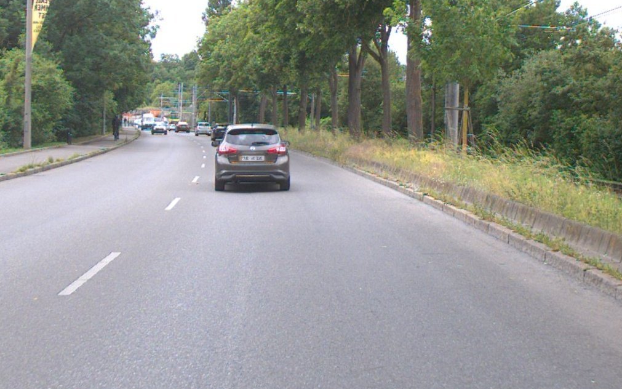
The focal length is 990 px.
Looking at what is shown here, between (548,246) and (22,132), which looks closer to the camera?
(548,246)

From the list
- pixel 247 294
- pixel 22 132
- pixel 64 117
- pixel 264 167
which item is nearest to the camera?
pixel 247 294

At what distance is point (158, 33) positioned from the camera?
229 feet

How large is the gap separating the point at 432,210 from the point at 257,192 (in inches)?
247

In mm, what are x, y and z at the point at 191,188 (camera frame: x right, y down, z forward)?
(-2880, -142, 24059)

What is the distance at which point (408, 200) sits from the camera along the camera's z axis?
793 inches

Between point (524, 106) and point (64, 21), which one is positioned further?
point (64, 21)

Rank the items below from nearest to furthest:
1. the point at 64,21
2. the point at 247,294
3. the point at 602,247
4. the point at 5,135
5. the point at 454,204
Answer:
the point at 247,294, the point at 602,247, the point at 454,204, the point at 5,135, the point at 64,21

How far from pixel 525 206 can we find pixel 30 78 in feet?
109

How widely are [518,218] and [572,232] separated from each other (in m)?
2.48

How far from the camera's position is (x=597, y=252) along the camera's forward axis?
10848 millimetres

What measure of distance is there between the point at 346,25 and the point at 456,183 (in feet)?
60.9

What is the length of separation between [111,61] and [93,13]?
10.8ft

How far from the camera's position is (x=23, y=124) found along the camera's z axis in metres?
46.1

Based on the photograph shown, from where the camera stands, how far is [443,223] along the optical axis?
608 inches

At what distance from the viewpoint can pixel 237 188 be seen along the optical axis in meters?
24.3

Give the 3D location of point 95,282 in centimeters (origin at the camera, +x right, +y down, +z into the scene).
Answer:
(-207, 81, 965)

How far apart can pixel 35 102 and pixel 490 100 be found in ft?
106

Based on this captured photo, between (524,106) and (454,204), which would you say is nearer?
(454,204)

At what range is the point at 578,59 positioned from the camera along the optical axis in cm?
5632

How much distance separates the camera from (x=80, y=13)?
199 feet

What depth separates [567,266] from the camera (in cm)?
1072

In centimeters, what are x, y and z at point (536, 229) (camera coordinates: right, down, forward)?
(298, 43, 1316)
